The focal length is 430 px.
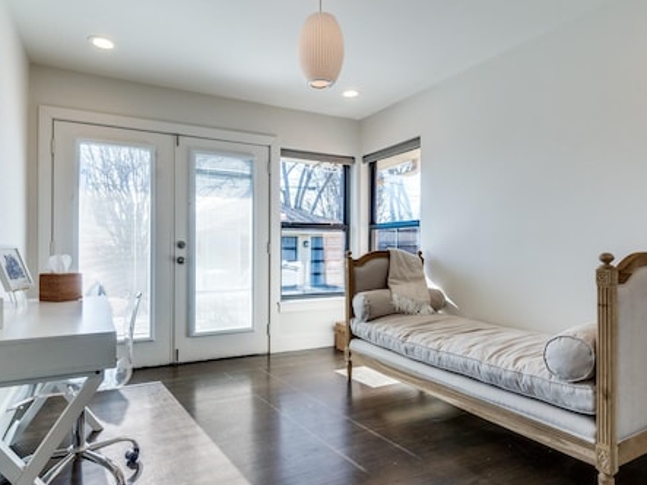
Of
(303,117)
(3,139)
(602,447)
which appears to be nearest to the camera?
(602,447)

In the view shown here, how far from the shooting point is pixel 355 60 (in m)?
3.20

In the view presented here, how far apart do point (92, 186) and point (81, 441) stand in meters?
2.08

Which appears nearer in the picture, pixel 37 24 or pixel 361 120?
pixel 37 24

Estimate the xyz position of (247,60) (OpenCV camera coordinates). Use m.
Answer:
(-0.57, -1.34, 3.17)

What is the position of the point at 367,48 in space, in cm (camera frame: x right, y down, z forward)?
(29, -133, 302)

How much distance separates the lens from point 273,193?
162 inches

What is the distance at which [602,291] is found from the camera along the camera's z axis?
177cm

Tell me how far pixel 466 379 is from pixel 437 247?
153cm

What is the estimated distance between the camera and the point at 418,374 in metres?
2.65

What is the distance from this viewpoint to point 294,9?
2.51 meters

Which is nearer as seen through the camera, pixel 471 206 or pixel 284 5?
pixel 284 5

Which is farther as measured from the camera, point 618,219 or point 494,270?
point 494,270

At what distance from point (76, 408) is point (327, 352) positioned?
305 cm

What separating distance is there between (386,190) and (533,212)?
1723 mm

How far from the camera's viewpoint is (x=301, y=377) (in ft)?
11.0

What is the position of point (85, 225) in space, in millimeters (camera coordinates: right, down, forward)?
(-1873, -131, 3260)

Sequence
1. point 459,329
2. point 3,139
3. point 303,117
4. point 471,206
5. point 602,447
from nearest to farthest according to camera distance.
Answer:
point 602,447 → point 3,139 → point 459,329 → point 471,206 → point 303,117

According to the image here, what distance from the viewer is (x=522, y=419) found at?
2075 mm

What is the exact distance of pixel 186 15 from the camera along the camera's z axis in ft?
8.36

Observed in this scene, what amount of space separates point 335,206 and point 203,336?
191 centimetres

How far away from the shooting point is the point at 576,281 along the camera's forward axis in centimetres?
269

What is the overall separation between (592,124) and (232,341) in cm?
314
